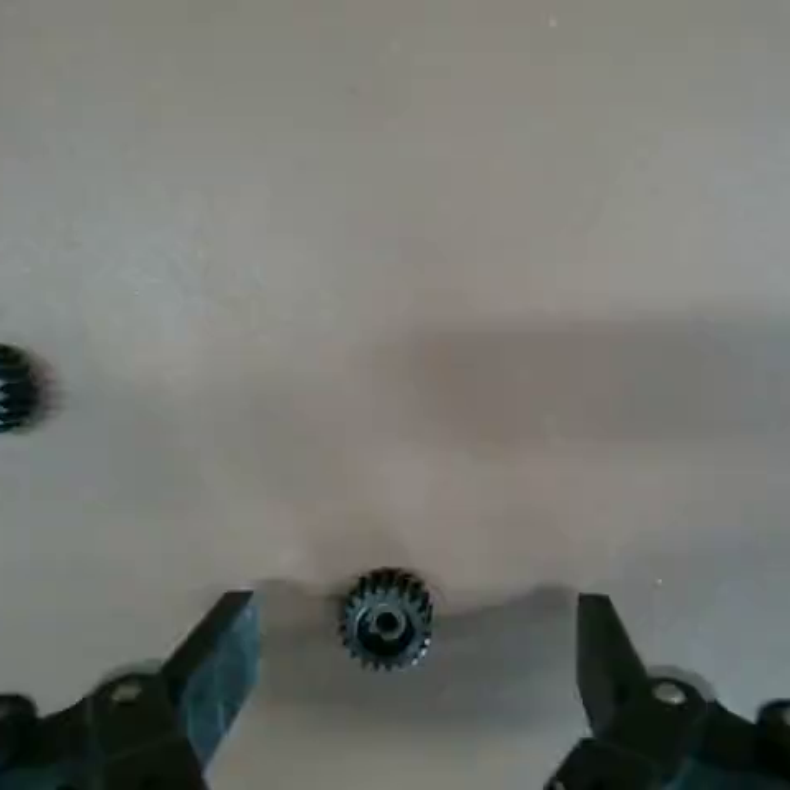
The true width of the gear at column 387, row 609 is 2.1 cm.
